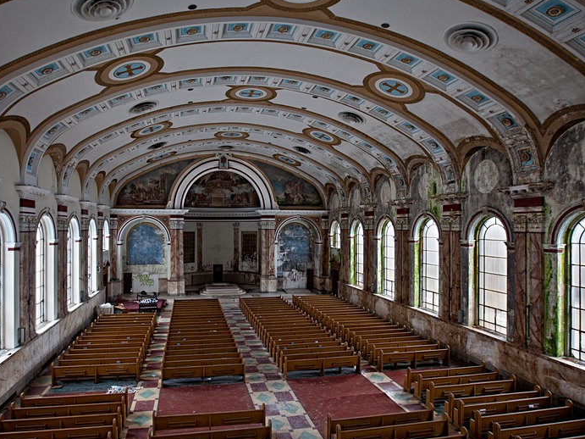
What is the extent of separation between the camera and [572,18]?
9.25 metres

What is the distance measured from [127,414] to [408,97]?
41.6 ft

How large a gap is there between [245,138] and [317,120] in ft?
24.8

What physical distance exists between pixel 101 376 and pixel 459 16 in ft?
46.7

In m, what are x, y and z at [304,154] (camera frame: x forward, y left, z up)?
(28.20, -0.67, 3.86)

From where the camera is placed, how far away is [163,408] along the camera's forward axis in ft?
41.9

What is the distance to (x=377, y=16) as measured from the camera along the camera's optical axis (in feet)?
35.1

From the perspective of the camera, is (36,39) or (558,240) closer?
(36,39)

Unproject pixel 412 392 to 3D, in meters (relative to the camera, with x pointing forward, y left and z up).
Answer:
(14.45, -3.62, -5.26)

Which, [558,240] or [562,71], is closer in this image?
[562,71]

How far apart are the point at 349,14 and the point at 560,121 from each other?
6.53 metres

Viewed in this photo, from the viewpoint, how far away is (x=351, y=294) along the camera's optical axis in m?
28.5

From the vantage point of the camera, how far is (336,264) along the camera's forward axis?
107 ft

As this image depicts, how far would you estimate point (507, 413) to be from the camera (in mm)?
11426

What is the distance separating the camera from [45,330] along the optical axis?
1658 centimetres

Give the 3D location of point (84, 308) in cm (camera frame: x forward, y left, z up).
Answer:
(2284, 1040, -446)

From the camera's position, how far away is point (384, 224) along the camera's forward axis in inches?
980

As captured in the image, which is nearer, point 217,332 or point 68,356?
point 68,356

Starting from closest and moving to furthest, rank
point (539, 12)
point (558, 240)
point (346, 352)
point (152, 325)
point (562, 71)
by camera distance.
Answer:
point (539, 12)
point (562, 71)
point (558, 240)
point (346, 352)
point (152, 325)

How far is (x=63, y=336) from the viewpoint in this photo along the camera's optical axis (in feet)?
62.3

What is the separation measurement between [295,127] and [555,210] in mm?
12571

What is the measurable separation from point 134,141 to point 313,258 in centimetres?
1690

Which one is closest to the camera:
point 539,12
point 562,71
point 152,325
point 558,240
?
point 539,12
